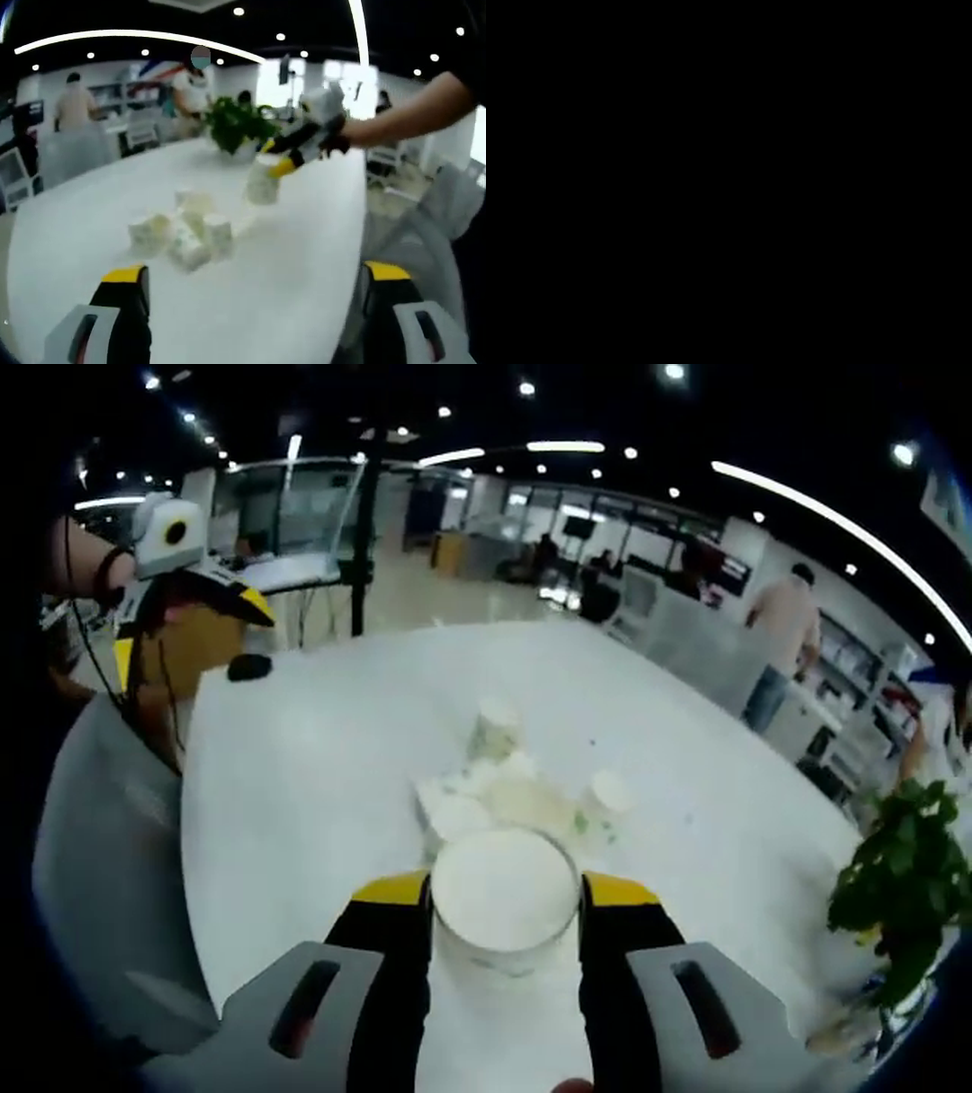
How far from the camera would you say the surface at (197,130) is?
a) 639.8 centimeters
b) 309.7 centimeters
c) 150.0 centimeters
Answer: c
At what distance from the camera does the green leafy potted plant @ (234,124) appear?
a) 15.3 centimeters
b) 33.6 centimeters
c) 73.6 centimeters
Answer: c
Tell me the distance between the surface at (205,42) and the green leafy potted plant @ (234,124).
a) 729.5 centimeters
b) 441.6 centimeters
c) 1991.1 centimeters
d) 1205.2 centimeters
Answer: b
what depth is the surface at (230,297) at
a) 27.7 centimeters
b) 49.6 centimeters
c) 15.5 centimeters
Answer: a
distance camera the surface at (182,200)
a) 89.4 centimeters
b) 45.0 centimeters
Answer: b
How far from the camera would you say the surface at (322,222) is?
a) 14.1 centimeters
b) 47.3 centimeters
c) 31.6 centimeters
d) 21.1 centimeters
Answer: b
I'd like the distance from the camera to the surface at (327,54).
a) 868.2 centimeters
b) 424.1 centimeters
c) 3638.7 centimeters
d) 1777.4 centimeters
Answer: b
